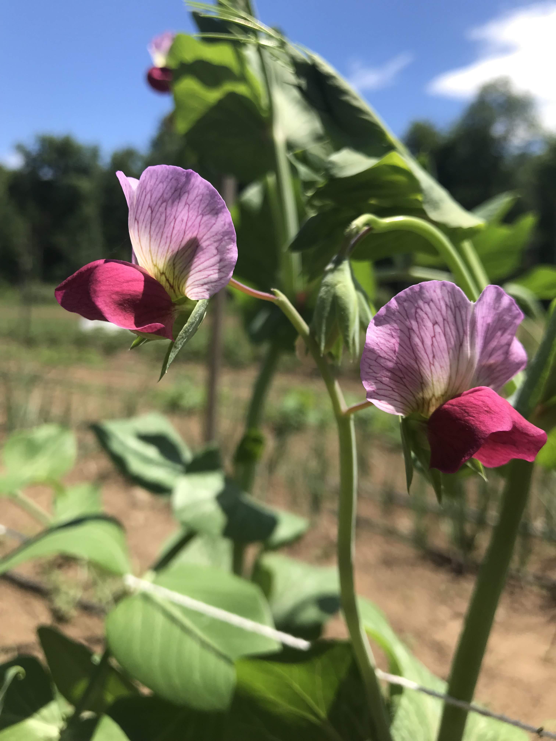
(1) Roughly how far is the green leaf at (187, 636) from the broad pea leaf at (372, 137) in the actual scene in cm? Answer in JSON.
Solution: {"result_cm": 12.1}
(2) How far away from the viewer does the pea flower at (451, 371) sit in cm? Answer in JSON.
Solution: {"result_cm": 11.0}
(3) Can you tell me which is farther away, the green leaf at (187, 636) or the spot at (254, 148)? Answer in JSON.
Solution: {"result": "spot at (254, 148)"}
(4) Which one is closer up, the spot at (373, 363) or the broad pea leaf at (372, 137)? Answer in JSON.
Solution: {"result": "spot at (373, 363)"}
